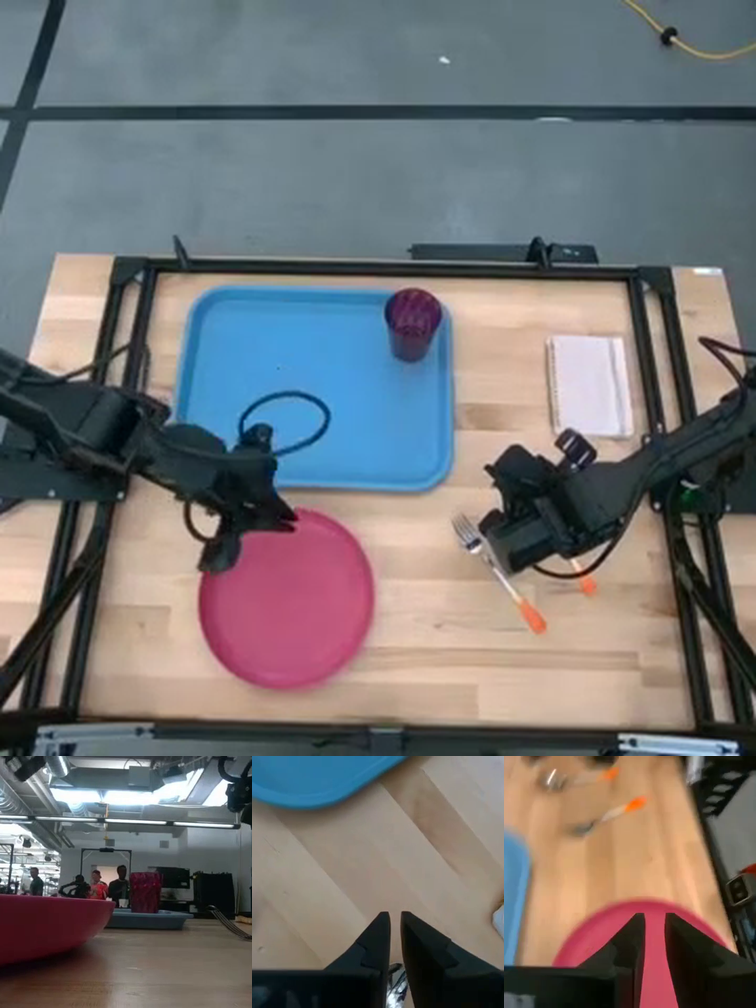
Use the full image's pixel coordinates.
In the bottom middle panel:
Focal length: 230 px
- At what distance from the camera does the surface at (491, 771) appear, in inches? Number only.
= 9.6
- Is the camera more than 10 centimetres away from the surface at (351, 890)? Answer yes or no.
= yes
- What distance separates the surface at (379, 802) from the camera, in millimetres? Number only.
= 201
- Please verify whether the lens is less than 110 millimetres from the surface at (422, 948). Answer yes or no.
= yes
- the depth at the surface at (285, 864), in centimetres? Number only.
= 17.2
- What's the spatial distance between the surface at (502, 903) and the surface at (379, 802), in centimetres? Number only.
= 15.3
